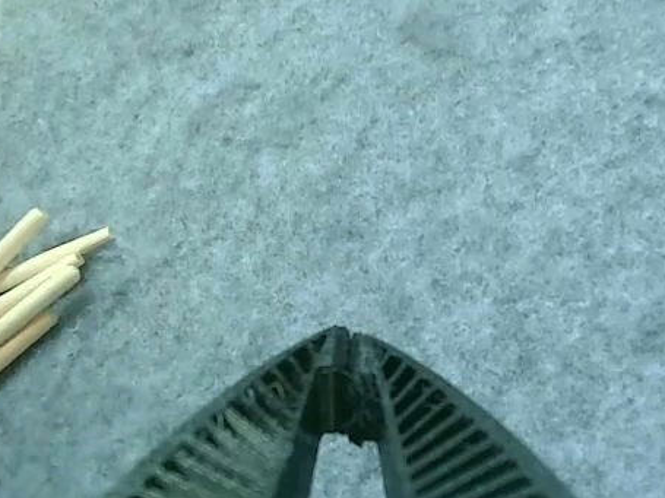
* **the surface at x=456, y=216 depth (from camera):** 0.169 meters
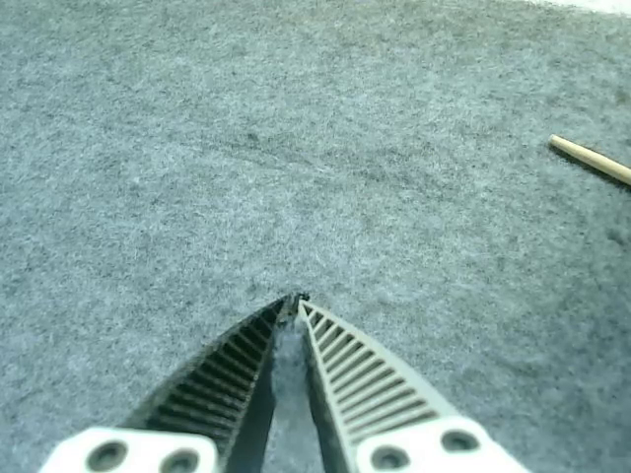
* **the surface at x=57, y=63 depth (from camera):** 0.269 meters
